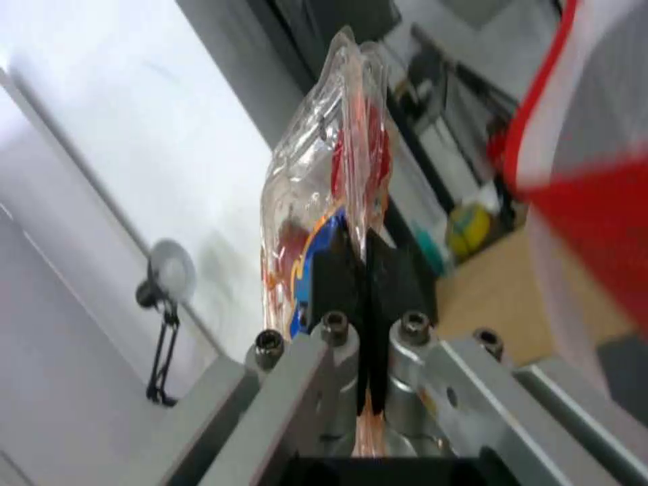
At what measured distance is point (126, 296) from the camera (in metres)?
1.096

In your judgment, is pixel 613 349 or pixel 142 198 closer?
pixel 613 349

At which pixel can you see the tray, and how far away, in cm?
(324, 182), 14.8 cm

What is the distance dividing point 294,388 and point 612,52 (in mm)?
218

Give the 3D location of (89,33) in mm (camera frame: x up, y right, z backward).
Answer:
(383, -573, -793)

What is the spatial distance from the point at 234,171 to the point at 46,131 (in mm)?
604

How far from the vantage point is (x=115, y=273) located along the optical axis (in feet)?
3.492

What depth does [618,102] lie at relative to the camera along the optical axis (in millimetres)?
173

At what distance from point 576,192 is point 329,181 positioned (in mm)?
89

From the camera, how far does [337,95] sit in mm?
143

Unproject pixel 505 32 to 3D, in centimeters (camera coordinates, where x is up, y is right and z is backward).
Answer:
(113.5, 130.5, -233.3)

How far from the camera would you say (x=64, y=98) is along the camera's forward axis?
0.907 meters

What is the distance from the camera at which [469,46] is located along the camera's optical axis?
2.441m

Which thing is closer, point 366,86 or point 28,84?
point 366,86

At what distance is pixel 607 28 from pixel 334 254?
0.606 feet

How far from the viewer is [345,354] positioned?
0.087 m

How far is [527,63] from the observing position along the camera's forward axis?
2.360m

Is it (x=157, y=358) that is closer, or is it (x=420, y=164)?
(x=157, y=358)
